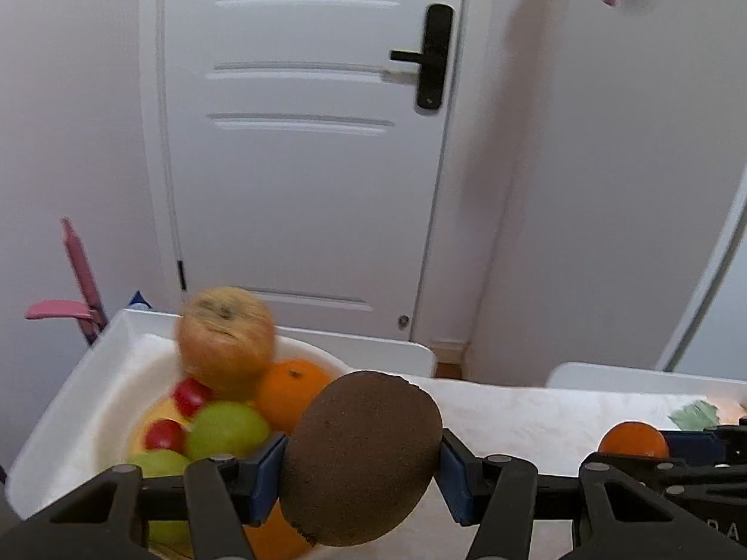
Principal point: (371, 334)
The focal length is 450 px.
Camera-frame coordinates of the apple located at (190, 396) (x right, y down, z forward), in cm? (-12.1, 3.9, 29.7)
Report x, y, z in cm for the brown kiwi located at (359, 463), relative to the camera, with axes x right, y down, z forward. (-0.1, 3.5, 12.4)
